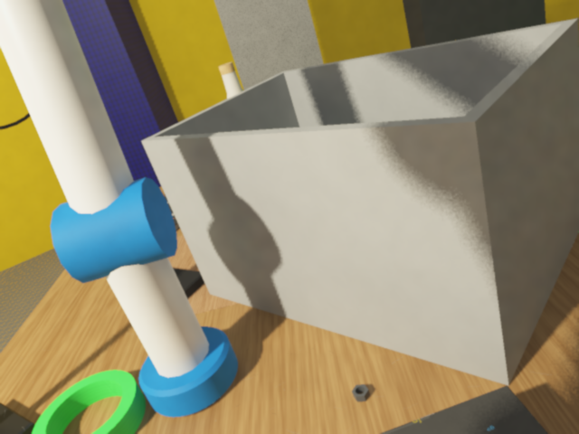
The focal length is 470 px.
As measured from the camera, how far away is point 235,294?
57.9cm

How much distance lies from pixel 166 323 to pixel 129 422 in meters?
0.107

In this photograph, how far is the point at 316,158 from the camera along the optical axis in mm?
375

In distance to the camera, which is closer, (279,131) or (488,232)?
(488,232)

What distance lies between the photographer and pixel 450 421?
31.2 centimetres

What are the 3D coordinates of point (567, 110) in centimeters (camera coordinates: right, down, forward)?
(26.0, -9.9, 43.7)

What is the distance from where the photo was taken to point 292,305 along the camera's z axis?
20.04 inches

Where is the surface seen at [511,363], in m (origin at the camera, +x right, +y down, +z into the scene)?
(0.176, 0.116, 0.370)

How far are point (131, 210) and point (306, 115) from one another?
15.13 inches

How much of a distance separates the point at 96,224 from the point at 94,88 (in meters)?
0.110

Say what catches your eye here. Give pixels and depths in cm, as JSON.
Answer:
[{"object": "nut", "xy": [362, 396], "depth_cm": 39.5}]

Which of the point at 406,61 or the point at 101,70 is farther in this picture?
the point at 101,70

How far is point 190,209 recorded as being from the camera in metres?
0.542

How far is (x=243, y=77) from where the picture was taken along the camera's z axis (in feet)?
6.592

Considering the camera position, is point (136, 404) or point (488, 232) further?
point (136, 404)

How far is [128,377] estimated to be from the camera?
480 millimetres

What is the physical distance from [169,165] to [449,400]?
0.364 m

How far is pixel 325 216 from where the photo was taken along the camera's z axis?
1.323 ft
